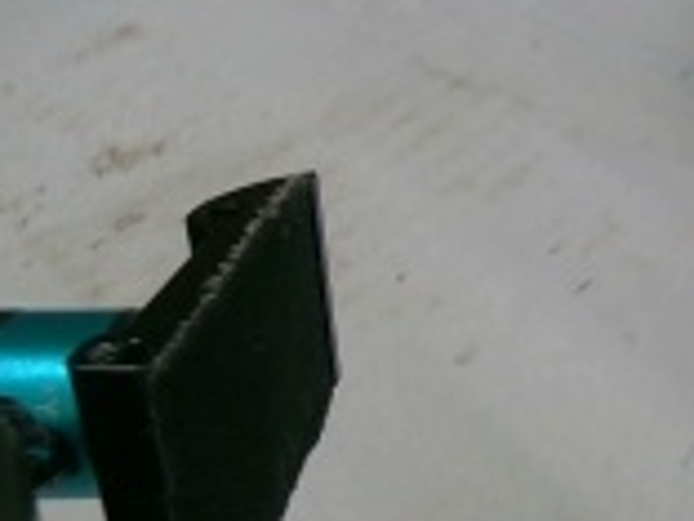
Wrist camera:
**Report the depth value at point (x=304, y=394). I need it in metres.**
0.111 m.

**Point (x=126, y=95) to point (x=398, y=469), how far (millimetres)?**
178 mm.

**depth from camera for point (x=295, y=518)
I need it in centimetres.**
19.3 cm.

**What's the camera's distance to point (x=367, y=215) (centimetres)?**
25.5 cm.

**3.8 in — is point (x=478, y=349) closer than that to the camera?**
Nope.

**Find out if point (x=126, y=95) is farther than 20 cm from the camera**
Yep.

